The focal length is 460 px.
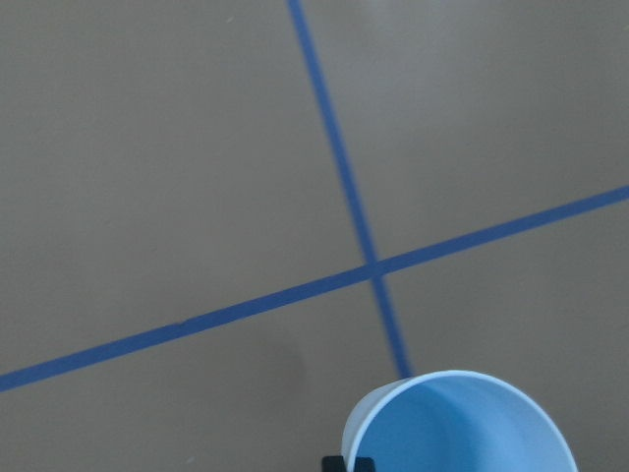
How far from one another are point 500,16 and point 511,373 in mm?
278

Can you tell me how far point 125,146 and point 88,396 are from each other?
167 mm

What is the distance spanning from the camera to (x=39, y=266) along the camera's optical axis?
0.297 metres

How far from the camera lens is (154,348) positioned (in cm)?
29.6

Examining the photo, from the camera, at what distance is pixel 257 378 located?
0.982ft

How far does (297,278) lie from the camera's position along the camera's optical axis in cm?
31.4

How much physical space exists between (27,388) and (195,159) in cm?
18.1

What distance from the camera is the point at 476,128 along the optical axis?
348 millimetres

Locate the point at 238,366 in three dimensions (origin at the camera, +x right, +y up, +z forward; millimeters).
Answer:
(-50, -84, 299)

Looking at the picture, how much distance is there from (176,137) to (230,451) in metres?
0.214

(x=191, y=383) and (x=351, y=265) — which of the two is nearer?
(x=191, y=383)

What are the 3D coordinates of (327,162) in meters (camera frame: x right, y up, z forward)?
(0.010, 0.055, 0.331)

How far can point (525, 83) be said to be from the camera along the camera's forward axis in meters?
0.359

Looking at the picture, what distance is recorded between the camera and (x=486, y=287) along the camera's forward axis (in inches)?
12.85

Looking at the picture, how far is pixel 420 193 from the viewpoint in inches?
13.16

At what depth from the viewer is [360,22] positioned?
0.353 metres

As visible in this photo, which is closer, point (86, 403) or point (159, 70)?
point (86, 403)

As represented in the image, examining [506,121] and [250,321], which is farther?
[506,121]

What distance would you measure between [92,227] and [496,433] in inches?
10.59

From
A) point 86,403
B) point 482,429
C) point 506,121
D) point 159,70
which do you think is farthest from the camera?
point 506,121

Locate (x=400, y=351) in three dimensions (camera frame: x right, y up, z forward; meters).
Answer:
(0.059, -0.078, 0.312)

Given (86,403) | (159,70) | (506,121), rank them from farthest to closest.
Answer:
(506,121) → (159,70) → (86,403)

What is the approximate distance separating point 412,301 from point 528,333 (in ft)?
0.284
